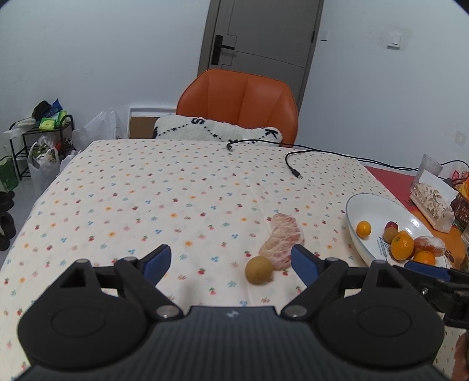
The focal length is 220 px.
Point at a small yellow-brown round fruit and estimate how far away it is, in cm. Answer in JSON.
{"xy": [258, 270], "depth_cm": 19.7}
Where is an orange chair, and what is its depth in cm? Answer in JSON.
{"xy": [239, 103], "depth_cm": 84.0}
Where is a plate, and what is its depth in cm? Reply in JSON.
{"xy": [378, 205], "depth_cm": 32.2}
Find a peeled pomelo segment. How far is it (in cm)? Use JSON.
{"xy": [282, 243], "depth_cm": 23.4}
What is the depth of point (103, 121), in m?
1.231
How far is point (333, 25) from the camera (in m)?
1.130
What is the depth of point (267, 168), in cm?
42.4
